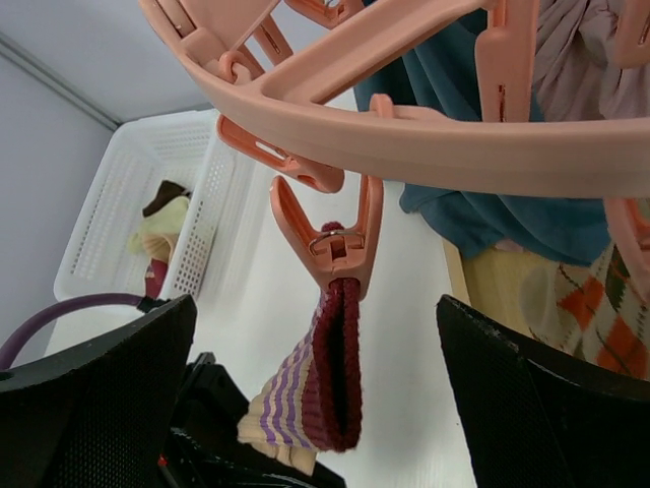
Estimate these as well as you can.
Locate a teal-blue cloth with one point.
(488, 208)
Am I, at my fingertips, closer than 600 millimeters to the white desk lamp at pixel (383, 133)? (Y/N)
I'd need a view that shows the white desk lamp, and this one doesn't.
